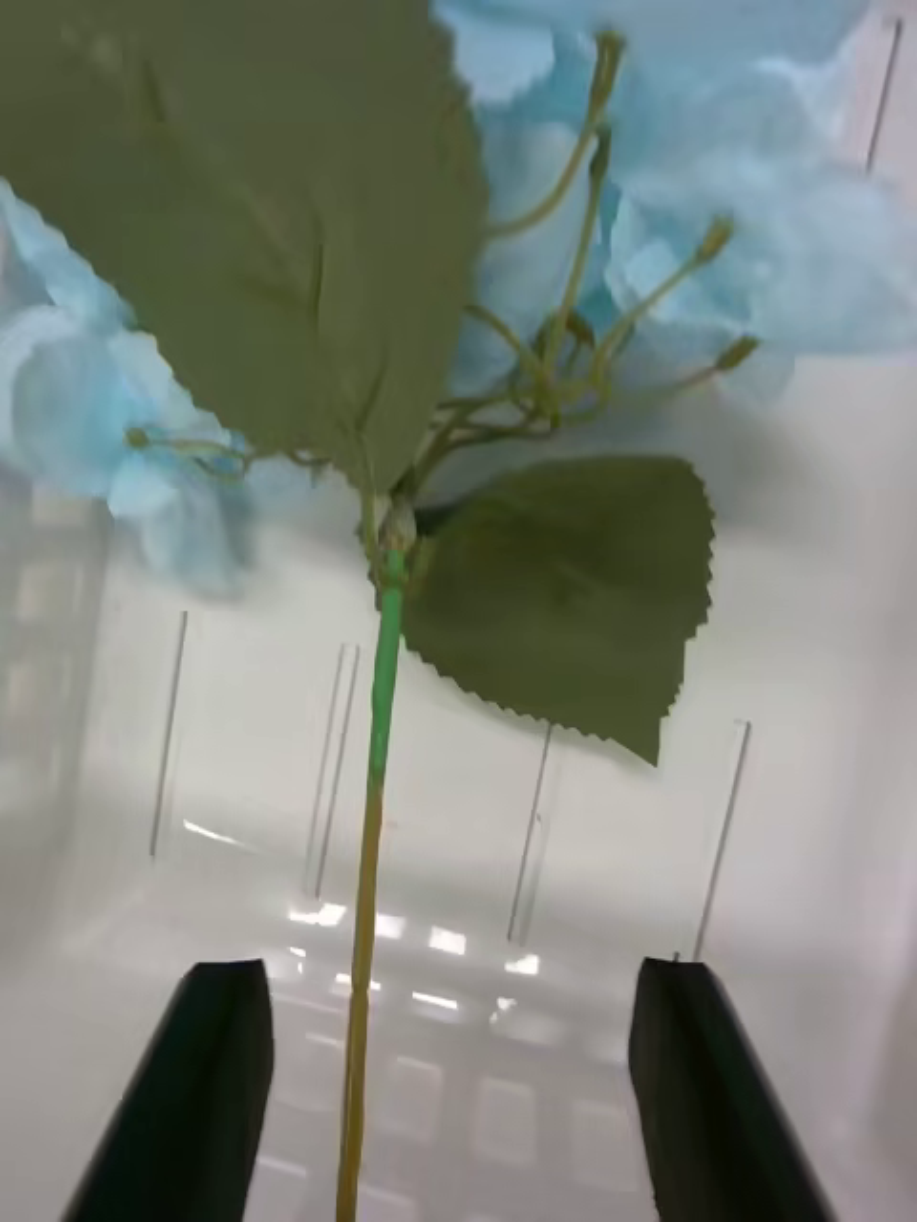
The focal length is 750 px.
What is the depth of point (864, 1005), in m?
0.201
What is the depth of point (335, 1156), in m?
0.178
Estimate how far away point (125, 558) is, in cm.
21.8
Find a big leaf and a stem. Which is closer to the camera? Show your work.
Big leaf: at (587, 596), depth ≈ 19.6 cm
Stem: at (348, 1180), depth ≈ 17.0 cm
Depths: 17.0 < 19.6
Closer to the camera: stem
